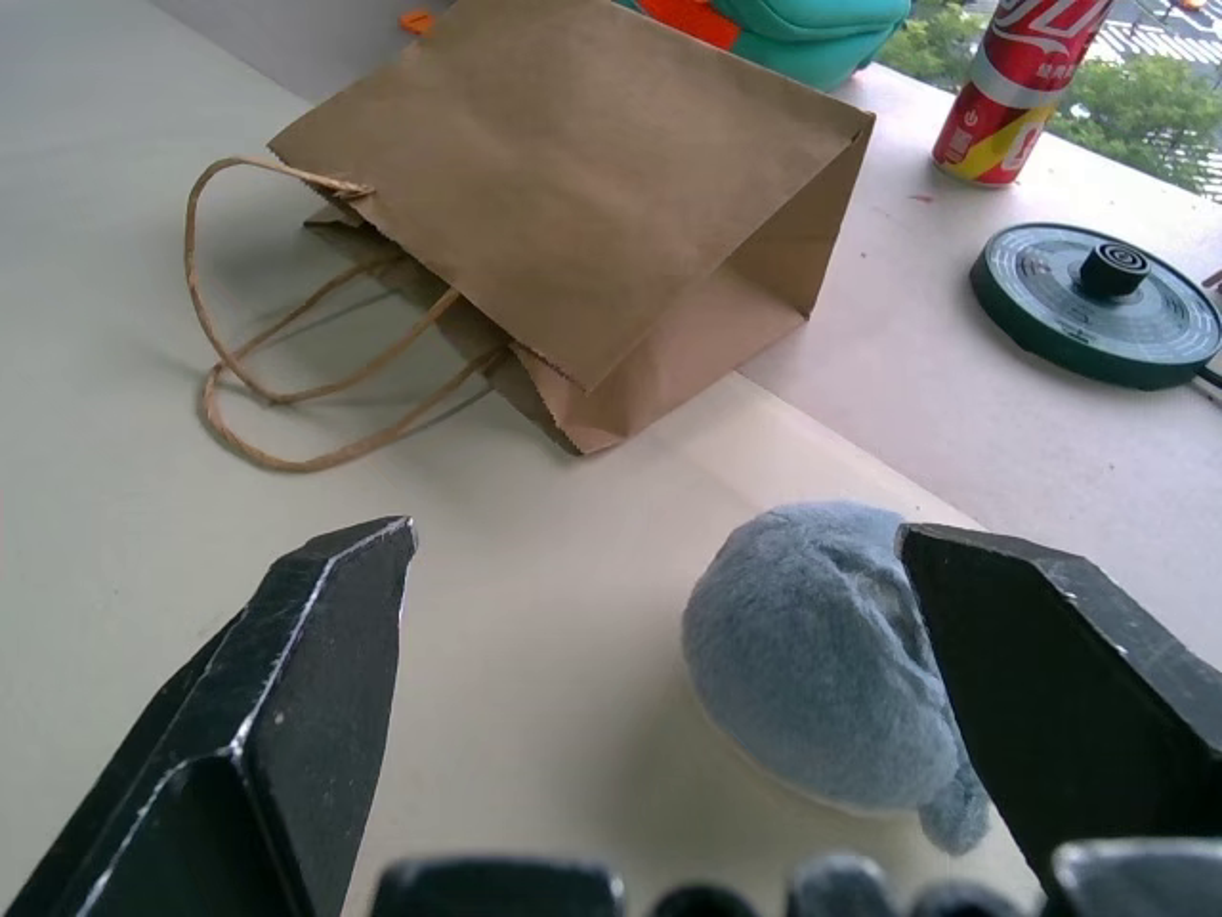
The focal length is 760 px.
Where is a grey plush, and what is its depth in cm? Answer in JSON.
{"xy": [821, 650], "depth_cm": 15.3}
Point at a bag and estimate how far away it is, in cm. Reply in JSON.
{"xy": [590, 172], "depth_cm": 26.7}
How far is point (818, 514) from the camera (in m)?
0.170
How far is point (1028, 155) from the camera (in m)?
0.423
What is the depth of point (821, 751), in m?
0.154
